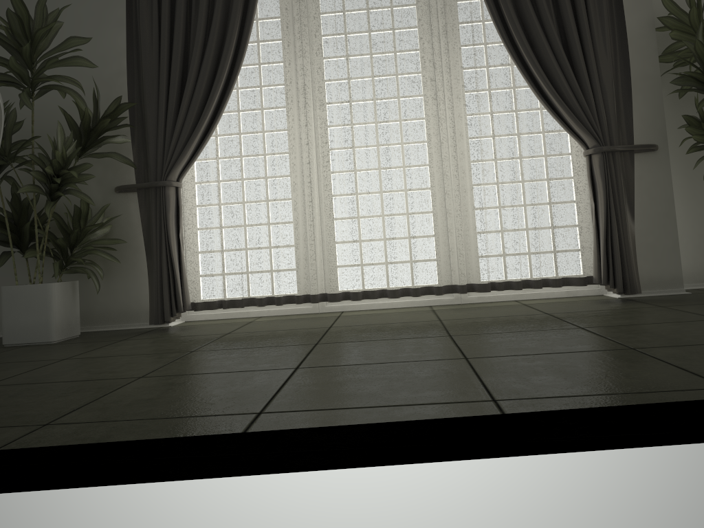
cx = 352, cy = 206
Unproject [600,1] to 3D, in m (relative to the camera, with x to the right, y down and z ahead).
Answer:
(1.57, -1.30, 3.84)

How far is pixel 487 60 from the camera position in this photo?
4022 mm

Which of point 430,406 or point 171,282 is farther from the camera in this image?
point 171,282

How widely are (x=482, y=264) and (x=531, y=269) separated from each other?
1.06ft

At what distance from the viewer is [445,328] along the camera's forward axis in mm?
3033

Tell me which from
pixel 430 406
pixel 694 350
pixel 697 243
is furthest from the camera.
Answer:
pixel 697 243

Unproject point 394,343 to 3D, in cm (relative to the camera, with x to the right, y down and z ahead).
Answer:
(19, 60, 266)

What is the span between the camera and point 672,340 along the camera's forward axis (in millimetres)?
2251

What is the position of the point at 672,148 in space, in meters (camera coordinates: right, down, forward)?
(2.26, -0.41, 4.27)

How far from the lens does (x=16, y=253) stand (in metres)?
4.22

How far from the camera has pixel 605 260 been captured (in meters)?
3.61

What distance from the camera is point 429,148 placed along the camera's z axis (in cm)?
398

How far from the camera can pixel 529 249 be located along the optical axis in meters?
3.94

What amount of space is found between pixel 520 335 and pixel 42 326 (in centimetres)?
272

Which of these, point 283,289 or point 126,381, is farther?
point 283,289

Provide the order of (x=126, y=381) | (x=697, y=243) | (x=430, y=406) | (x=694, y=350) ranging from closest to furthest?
1. (x=430, y=406)
2. (x=694, y=350)
3. (x=126, y=381)
4. (x=697, y=243)

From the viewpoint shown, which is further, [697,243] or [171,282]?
[697,243]

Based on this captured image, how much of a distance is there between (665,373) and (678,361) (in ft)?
0.64

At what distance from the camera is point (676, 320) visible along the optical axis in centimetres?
277

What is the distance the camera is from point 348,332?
3.14m

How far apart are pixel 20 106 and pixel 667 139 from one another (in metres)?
4.34

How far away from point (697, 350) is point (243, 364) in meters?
1.63

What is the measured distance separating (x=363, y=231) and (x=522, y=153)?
1175mm
